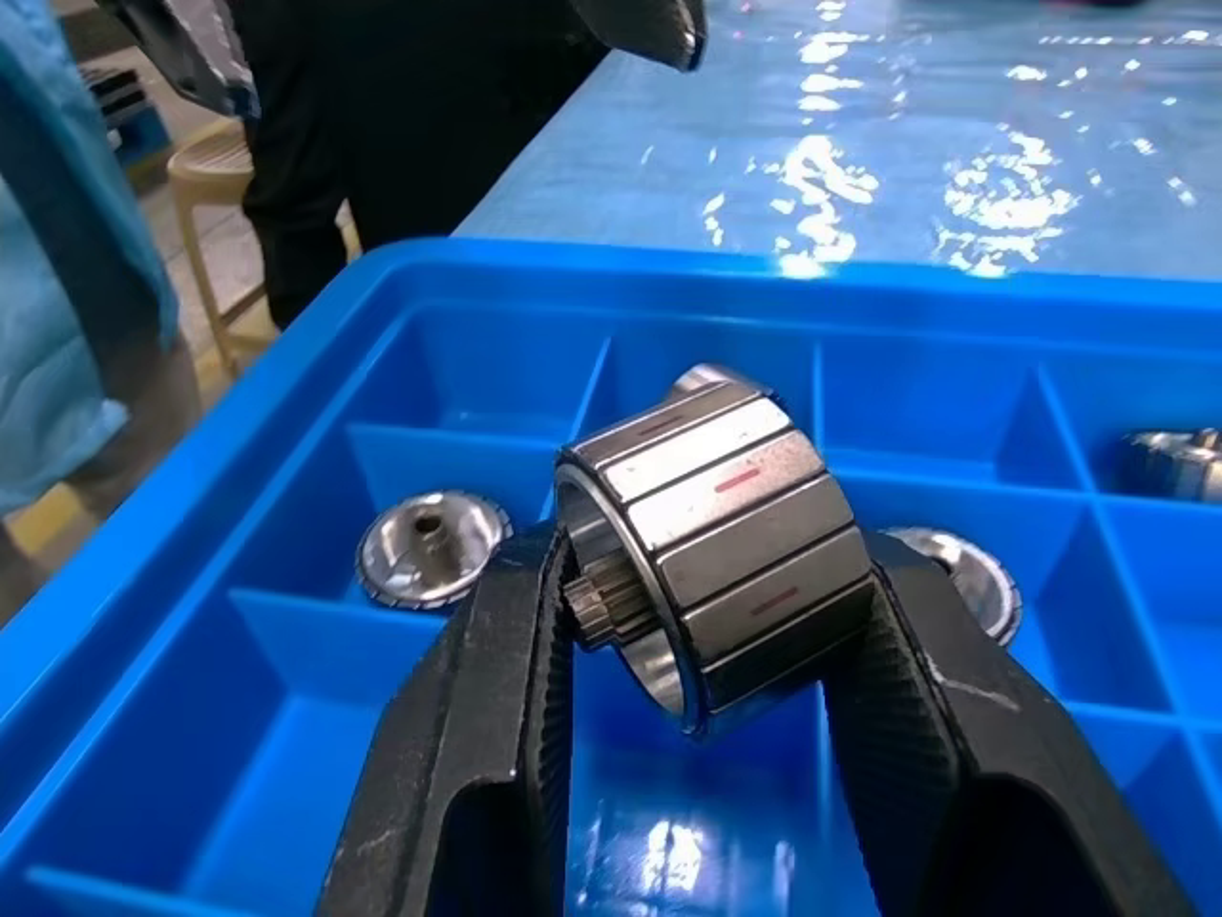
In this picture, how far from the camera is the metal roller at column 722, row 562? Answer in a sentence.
The distance between the lens and the metal roller at column 722, row 562 is 7.5 cm.

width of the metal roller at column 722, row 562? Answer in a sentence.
A gripper closing on the metal roller at column 722, row 562 needs an opening of about 3.1 cm.

